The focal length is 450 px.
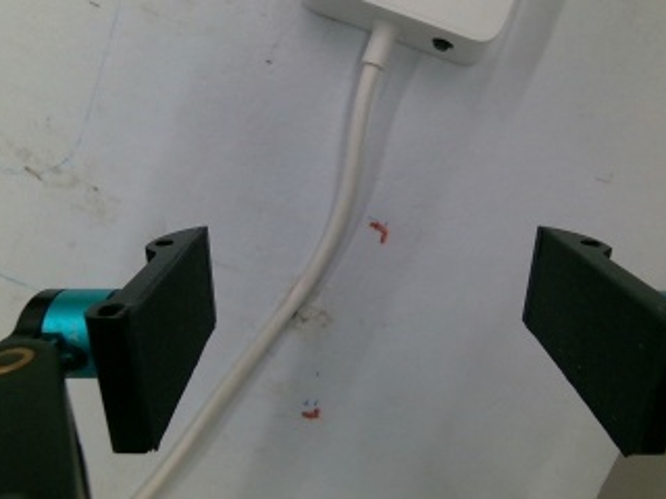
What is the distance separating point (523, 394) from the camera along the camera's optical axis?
8.38 inches

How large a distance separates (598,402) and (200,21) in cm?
21.4

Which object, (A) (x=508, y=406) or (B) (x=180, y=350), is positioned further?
(A) (x=508, y=406)

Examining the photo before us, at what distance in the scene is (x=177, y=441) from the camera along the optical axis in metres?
0.23

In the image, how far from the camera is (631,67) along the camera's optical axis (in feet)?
0.64

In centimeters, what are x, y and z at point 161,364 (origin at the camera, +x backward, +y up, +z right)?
(-8.0, -2.1, -3.0)

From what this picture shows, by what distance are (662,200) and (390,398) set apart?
0.15 m

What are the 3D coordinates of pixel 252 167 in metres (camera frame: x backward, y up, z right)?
(-0.212, 0.039, -0.038)

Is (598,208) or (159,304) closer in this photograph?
(159,304)

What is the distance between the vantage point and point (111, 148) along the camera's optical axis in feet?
0.71

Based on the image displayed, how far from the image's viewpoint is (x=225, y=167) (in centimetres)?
21.3

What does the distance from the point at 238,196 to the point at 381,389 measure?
11.6cm

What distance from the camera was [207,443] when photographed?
0.23 m

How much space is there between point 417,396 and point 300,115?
5.67 inches

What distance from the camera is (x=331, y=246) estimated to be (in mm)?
211

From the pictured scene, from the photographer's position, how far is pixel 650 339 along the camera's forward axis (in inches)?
2.79

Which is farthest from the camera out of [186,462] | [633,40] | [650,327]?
[186,462]
